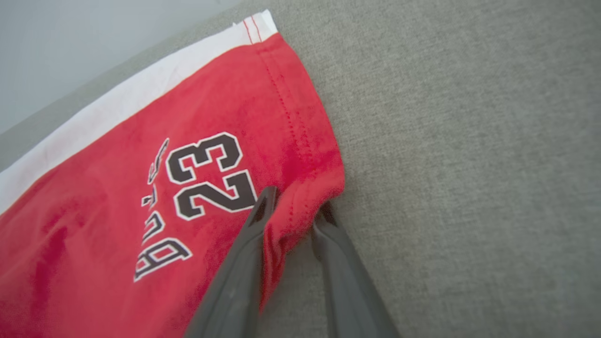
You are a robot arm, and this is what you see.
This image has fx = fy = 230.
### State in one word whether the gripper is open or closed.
Closed

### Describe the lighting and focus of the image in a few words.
Soft, fairly even light; slightly blurry

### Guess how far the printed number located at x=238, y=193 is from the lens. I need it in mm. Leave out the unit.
88

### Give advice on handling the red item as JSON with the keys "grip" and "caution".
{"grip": "pinch a fold of the fabric between the fingers", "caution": "lift slowly so the fabric does not slip or snag"}

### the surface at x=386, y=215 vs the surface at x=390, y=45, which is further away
surface at x=390, y=45

